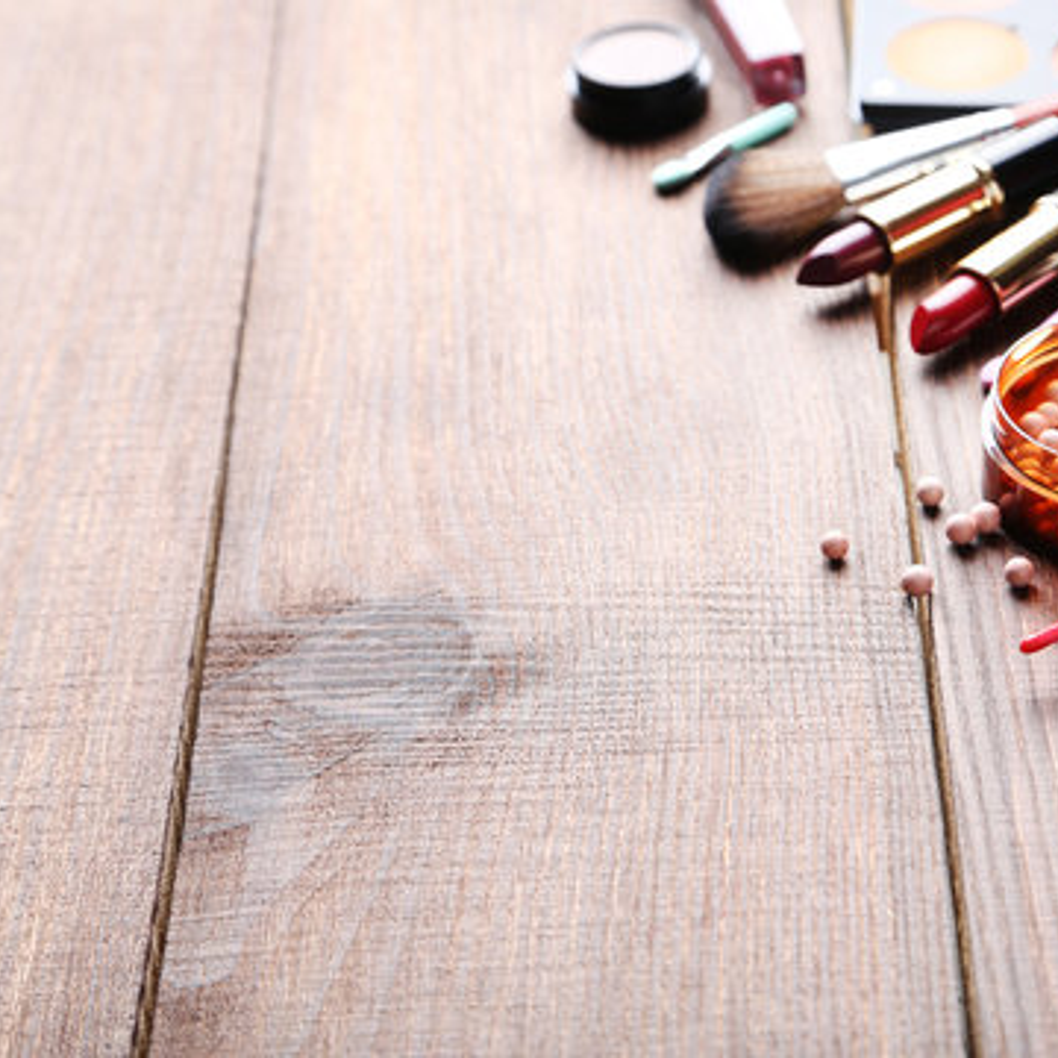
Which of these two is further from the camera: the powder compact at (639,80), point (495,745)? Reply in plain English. Of the two, the powder compact at (639,80) and point (495,745), the farther is the powder compact at (639,80).
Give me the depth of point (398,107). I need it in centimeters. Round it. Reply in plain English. In camera coordinates, point (398,107) has a depth of 77 cm.
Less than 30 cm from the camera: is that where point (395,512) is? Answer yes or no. no
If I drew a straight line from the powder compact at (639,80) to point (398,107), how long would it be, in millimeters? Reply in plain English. The straight-line distance between the powder compact at (639,80) and point (398,107) is 66 mm.
